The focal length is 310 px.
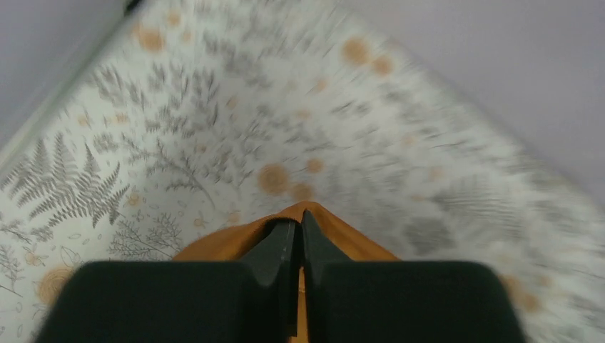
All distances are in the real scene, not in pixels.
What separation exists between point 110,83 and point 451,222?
0.466m

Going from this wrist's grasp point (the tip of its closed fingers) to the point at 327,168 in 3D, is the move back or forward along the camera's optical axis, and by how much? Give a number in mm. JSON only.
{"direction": "forward", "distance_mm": 243}

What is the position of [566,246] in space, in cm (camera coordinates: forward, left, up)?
(44.1, -38.2, -10.5)

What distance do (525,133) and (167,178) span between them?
46.7cm

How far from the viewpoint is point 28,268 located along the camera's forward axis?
1.095 feet

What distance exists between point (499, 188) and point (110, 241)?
508 millimetres

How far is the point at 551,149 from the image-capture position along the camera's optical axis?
0.407m

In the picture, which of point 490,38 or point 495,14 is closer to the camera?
point 495,14

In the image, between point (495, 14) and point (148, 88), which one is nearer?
point (495, 14)

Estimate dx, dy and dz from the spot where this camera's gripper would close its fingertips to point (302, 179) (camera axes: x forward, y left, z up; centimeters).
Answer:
(23.8, -0.1, 1.3)

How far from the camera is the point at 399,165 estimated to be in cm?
40.8

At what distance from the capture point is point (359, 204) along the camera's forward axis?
396mm

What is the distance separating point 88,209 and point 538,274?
0.594 m

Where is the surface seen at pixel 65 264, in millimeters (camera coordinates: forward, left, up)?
(339, 267, -100)

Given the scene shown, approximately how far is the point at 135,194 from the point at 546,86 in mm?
472

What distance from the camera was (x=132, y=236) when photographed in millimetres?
352

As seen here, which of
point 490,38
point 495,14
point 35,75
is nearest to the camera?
point 495,14

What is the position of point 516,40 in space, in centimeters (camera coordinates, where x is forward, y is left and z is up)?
(30.0, -21.1, 13.3)

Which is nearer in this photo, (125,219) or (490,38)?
(490,38)

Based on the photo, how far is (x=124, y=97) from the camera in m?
0.360

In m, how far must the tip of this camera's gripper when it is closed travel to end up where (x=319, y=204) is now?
0.240

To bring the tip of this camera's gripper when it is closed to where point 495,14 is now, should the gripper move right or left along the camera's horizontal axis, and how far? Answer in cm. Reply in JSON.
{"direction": "right", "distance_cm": 18.5}

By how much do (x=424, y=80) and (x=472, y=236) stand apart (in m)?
0.225

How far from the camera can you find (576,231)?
0.445 meters

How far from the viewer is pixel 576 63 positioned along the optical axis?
0.935ft

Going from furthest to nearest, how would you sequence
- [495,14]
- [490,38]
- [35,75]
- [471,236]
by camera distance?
[471,236], [35,75], [490,38], [495,14]

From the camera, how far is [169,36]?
14.65 inches
